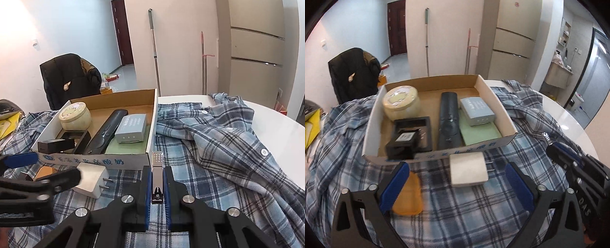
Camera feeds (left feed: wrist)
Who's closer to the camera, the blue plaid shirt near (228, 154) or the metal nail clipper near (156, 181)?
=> The metal nail clipper
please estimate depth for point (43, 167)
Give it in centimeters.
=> About 20.8 centimeters
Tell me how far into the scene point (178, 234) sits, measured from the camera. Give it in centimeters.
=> About 12.8 centimeters
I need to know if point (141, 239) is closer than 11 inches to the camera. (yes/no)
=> Yes
